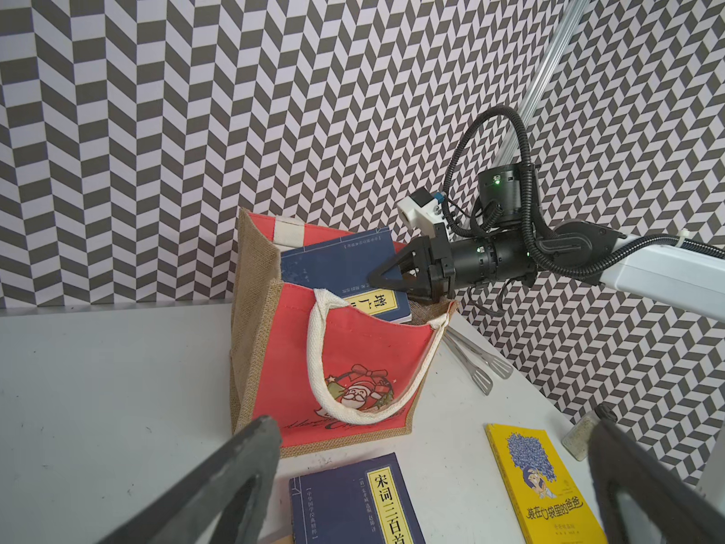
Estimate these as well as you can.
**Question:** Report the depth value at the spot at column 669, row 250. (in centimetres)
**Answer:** 26.0 centimetres

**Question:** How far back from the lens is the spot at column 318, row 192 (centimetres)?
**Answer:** 61.8 centimetres

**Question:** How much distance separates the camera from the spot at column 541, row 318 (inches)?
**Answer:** 29.3 inches

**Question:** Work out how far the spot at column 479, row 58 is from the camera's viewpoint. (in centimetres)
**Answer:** 65.1 centimetres

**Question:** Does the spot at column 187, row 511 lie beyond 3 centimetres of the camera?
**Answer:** yes

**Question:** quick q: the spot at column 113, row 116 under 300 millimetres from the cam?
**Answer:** no

